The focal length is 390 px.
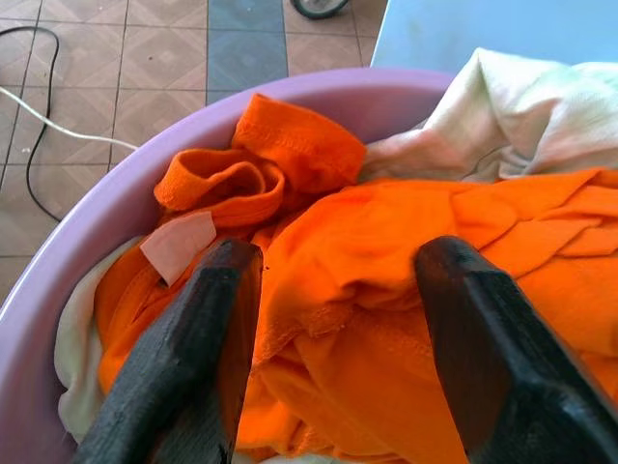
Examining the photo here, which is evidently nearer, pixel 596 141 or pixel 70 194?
pixel 596 141

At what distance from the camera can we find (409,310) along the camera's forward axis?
11.0cm

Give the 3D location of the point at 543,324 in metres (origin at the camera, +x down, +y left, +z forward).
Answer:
(0.016, -0.038, 0.063)

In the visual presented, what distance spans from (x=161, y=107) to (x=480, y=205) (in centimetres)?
86.9

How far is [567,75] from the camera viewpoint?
139mm

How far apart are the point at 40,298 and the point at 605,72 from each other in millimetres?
206

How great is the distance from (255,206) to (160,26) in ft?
3.22

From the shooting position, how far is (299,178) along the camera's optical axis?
0.15 metres

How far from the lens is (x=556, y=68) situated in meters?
0.14

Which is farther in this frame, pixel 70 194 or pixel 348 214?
pixel 70 194

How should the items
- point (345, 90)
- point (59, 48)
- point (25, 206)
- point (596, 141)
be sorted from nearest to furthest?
point (596, 141)
point (345, 90)
point (25, 206)
point (59, 48)

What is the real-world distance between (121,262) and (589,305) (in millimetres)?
142

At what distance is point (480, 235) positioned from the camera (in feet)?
0.37

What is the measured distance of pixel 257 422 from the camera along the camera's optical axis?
0.401ft

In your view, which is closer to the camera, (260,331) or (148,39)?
(260,331)

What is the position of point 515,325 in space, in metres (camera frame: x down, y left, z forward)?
(0.016, -0.034, 0.063)

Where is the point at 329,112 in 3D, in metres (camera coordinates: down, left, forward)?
(-0.048, -0.010, 0.164)

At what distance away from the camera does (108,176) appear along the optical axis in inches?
5.42

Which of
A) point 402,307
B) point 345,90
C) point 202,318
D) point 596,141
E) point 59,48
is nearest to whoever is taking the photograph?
point 202,318

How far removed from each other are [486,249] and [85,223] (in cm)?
12.7

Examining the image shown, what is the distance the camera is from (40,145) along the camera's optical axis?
80.3cm

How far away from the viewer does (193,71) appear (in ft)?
2.95

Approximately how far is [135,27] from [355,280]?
1.05 metres
